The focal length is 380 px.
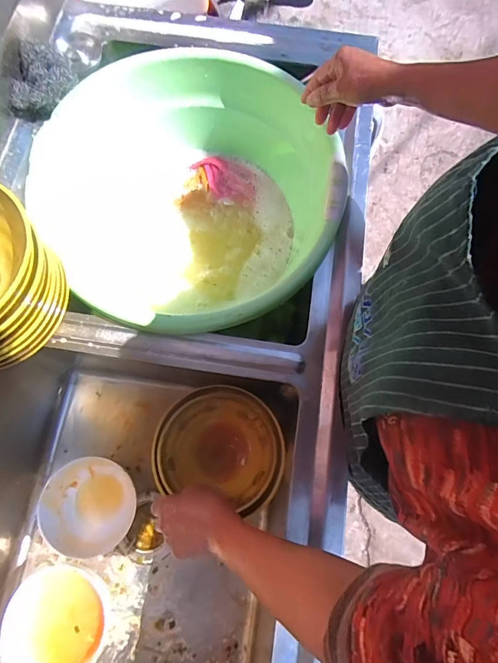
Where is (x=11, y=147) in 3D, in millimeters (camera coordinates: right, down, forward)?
(-363, -282, 567)

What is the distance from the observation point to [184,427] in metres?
0.59

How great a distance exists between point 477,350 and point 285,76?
0.59 metres

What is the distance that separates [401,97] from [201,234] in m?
0.40

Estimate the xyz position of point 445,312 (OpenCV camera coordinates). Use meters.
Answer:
(0.113, -0.011, 0.219)

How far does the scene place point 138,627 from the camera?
0.62m

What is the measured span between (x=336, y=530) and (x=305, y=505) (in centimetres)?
4.5

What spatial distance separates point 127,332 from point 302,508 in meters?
0.31

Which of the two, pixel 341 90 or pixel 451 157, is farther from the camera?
pixel 451 157

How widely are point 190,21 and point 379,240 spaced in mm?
934

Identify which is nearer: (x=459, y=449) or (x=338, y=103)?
(x=459, y=449)

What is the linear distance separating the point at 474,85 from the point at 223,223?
0.44 m

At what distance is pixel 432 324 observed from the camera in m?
0.22

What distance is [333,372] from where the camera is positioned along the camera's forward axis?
1.631 feet

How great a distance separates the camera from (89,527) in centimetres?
62.7

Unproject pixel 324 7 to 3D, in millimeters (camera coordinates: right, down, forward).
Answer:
(289, -1238, 1413)

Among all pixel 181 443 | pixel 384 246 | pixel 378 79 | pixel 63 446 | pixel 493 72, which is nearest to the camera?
pixel 493 72

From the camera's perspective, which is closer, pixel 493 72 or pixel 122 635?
pixel 493 72

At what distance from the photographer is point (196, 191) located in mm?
719

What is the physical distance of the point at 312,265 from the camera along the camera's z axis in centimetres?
52.4

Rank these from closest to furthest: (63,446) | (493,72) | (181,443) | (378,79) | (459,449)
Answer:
(459,449)
(493,72)
(378,79)
(181,443)
(63,446)

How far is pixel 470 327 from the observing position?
0.661 feet

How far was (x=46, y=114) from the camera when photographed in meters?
0.57
